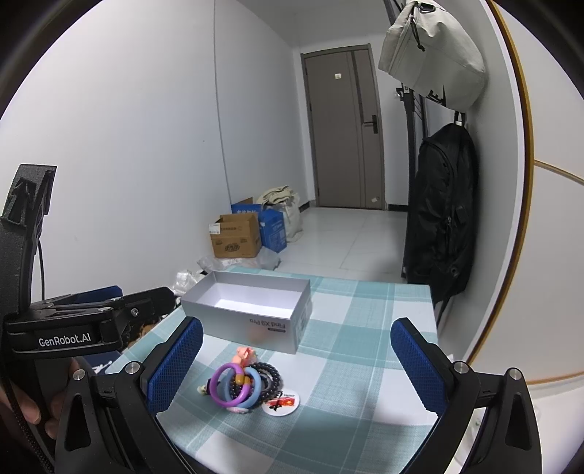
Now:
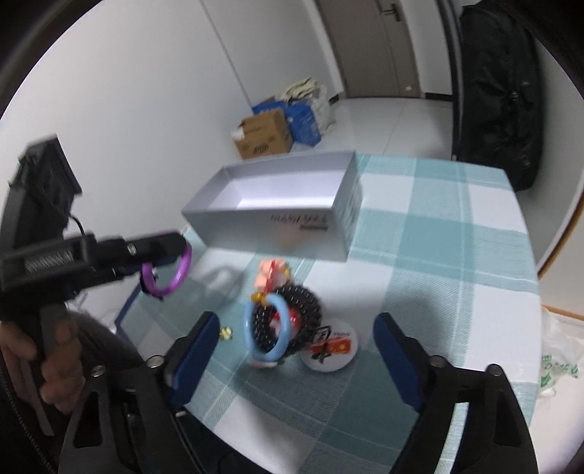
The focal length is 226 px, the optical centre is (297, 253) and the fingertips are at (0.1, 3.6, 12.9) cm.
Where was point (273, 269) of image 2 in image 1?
[248, 353]
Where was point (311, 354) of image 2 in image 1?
[268, 406]
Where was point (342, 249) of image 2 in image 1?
[293, 346]
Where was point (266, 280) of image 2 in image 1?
[241, 359]
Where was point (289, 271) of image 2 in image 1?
[256, 356]
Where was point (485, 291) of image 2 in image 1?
[392, 372]
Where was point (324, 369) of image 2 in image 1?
[277, 414]
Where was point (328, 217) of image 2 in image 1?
[286, 325]
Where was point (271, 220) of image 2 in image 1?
[248, 321]
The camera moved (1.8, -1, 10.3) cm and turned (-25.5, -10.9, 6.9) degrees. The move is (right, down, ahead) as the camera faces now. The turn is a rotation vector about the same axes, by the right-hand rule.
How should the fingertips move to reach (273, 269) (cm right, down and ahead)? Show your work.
In image 1: (248, 353)
Lens distortion: too large to triangulate
Estimated depth ≈ 18.1 cm
Right of the camera = (x - centre x) * depth / focal length = (273 - 297) * 18.1 / 226 = -1.9 cm
Down from the camera = (y - centre y) * depth / focal length = (269 - 253) * 18.1 / 226 = 1.3 cm
From the fingertips = (right, down, depth) - fingertips = (-1.9, 1.3, 18.1) - (0.1, 3.6, 12.9) = (-2.0, -2.3, 5.2) cm
Between the fingers? no
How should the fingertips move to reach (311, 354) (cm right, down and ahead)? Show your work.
In image 1: (268, 406)
Lens distortion: too large to triangulate
Estimated depth ≈ 14.5 cm
Right of the camera ≈ 1.0 cm
Down from the camera ≈ 7.0 cm
From the fingertips = (right, down, depth) - fingertips = (1.0, 7.0, 14.5) - (0.1, 3.6, 12.9) = (0.9, 3.4, 1.6) cm
Between the fingers? no
